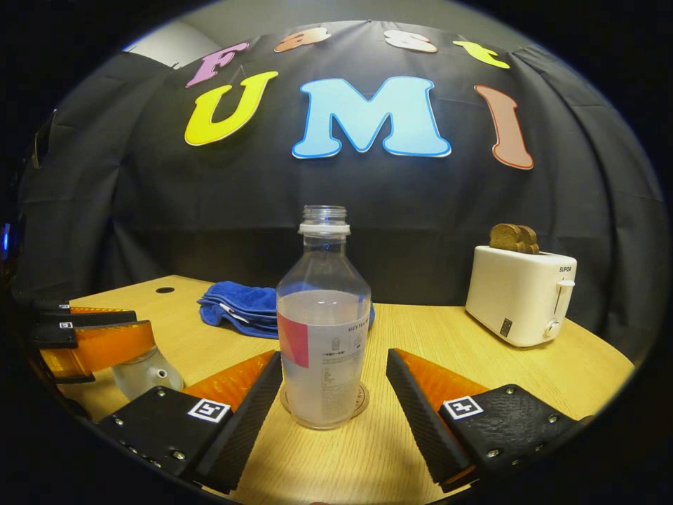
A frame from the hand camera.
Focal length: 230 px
How much is the distance from the spot at [353, 250] to the spot at [278, 307], in centimeters?
=> roughly 35.1 cm
How much is the distance from the spot at [492, 281] to the spot at [317, 311], in centimeters?
=> roughly 34.5 cm
How much is the distance from the spot at [463, 151] to the spot at [309, 428], in centimeters?
=> roughly 57.8 cm
Of the spot at [353, 250] and the spot at [492, 281], which sits deeper in the scene?
=> The spot at [353, 250], I'd say.
Give me the range from the camera to the spot at [215, 214]. Give it in centimeters.
=> Estimated at 52.8 cm.
depth from camera for the spot at [278, 307]
Give it in centimeters.
=> It's 12.5 cm away.
I want to know how far the spot at [463, 151] is from the camera. Give it in centimeters.
=> 39.1 cm from the camera.
At what distance from the camera does the spot at [309, 428] appear, in centimeters?
=> I'd say 13.7 cm.
